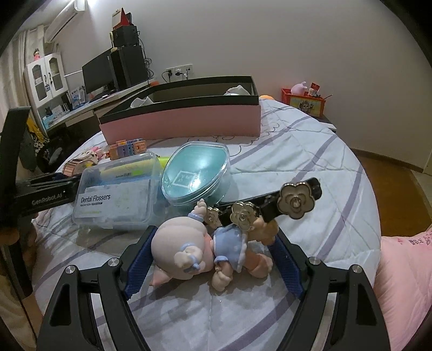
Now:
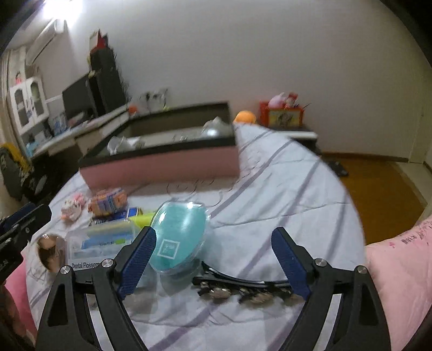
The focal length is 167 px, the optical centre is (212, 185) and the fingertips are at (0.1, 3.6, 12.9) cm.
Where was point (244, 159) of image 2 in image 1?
[264, 124]
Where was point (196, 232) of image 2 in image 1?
[214, 167]
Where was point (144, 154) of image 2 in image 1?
[166, 108]
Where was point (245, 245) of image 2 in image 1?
[262, 189]
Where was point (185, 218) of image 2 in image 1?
[204, 155]
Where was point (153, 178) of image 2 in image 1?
[174, 133]
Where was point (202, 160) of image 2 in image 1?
[224, 116]
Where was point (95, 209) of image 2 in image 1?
[113, 156]
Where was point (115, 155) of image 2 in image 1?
[136, 108]
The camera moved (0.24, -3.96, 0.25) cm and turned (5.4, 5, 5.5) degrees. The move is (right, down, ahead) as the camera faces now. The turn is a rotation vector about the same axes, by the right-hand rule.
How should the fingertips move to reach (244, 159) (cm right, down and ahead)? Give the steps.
Match in image 1: (264, 124)
Lens distortion: too large to triangulate
Depth by eye ≈ 25.5 cm
Right of the camera ≈ 5.0 cm
Down from the camera ≈ -4.1 cm
From the fingertips = (right, down, depth) - fingertips = (5.0, -4.1, 25.5) - (0.1, 3.6, 12.9) = (4.9, -7.7, 12.6) cm
Would closing now pinch that exact spot? no
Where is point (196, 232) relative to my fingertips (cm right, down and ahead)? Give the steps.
Match in image 1: (214, 167)
Lens distortion: small
Corrected for the turn = (214, 167) rotated by (-5.4, -5, -5.5) degrees = (198, 183)
Parallax in y = 183 - 232 = -49 px
Pixels from centre = 183 - 185 = -2 px
Depth = (focal length · move down - pixels from centre · move ahead) / parallax = (167 · (-3.96) - (-2) · 0.25) / (-49) = (-661.32 - (-0.5)) / (-49) = -660.82 / (-49) = 13.5 cm
Right of the camera = (x - centre x) · depth / focal length = (196 - 212) · 13.5 / 167 = -1.3 cm
Down from the camera = (y - centre y) · depth / focal length = (232 - 185) · 13.5 / 167 = 3.8 cm
From the fingertips = (right, down, depth) - fingertips = (-1.3, 3.8, 13.5) - (0.1, 3.6, 12.9) = (-1.4, 0.2, 0.6) cm
Would closing now pinch that exact spot? yes
